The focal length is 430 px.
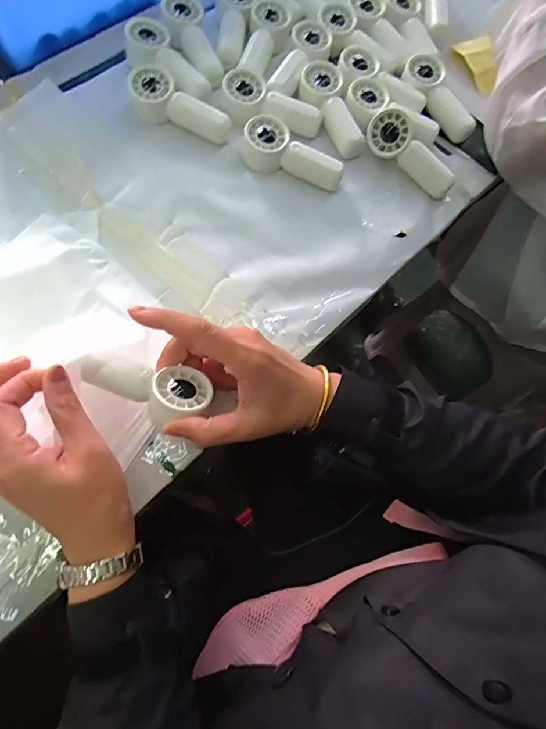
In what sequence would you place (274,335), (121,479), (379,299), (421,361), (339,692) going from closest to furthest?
(339,692) < (121,479) < (274,335) < (421,361) < (379,299)

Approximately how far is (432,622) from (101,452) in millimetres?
225

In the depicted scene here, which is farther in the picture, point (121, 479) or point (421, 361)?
point (421, 361)

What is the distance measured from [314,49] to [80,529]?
0.543m

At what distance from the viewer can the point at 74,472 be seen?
0.903 feet

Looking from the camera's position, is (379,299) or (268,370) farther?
(379,299)

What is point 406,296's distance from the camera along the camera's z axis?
4.055 feet

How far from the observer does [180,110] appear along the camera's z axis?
451 millimetres

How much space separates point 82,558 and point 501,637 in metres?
0.249

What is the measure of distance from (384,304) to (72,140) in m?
0.983

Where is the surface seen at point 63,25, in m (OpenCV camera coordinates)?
(-0.232, -0.373, 0.474)

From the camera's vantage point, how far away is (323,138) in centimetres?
48.3

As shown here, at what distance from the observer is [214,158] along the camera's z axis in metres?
0.461

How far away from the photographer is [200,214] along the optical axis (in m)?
0.440

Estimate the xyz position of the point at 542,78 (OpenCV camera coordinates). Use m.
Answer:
(0.300, -0.319, 0.478)

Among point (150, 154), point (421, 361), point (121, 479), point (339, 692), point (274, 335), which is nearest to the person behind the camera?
point (339, 692)

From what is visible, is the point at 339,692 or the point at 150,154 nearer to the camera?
the point at 339,692

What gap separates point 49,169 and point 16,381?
260 millimetres

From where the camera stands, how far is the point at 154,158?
1.477 ft

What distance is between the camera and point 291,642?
32.9 cm

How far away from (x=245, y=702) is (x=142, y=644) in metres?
0.076

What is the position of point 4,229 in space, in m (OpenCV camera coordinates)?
(-0.254, -0.127, 0.407)

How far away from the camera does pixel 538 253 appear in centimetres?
56.3
